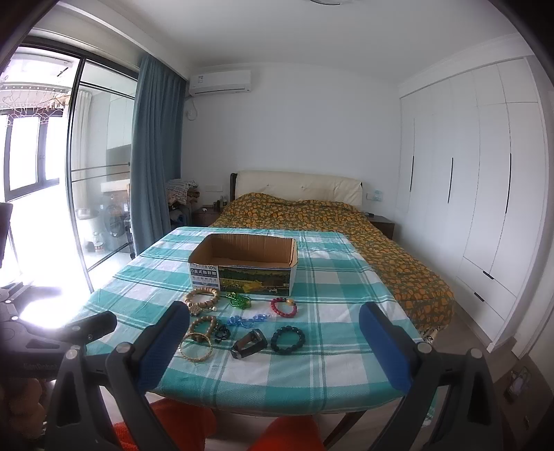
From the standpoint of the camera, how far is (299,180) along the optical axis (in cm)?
260.7

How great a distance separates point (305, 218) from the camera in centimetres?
237.2

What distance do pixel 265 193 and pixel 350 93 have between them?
74.94 inches

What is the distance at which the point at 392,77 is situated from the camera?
6.580 feet

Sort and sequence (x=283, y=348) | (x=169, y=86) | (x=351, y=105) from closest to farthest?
1. (x=283, y=348)
2. (x=169, y=86)
3. (x=351, y=105)

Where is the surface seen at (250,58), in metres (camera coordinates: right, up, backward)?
(-0.300, 2.424, -2.070)

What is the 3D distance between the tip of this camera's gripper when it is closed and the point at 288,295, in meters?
0.431

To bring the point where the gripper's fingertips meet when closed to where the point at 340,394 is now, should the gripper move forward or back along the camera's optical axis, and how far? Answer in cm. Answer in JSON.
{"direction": "forward", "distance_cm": 13.8}

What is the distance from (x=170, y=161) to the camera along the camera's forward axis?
248.9 centimetres

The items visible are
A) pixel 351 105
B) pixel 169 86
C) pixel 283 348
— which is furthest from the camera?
pixel 351 105

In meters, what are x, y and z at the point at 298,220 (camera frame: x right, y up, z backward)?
(0.280, 0.214, -2.305)

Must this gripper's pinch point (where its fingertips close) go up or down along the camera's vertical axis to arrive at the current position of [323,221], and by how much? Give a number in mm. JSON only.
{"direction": "up", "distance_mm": 249}

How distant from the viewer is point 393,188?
2.731 metres

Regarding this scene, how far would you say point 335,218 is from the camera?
7.865 feet

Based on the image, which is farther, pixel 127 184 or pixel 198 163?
pixel 198 163

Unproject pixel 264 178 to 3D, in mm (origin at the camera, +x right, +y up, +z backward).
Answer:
(-104, 786, -2625)

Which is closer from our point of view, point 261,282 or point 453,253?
point 261,282

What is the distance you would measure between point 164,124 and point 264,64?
1586 mm

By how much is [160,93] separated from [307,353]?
263.4cm

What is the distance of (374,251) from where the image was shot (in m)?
1.560

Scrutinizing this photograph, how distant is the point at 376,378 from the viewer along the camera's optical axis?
287mm

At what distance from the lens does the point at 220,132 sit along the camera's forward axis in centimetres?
257.9

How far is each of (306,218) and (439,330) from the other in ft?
5.786

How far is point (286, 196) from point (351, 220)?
859 millimetres

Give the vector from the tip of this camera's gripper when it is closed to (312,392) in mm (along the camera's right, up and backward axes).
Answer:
(64, -211, -148)

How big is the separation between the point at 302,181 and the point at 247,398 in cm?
257.5
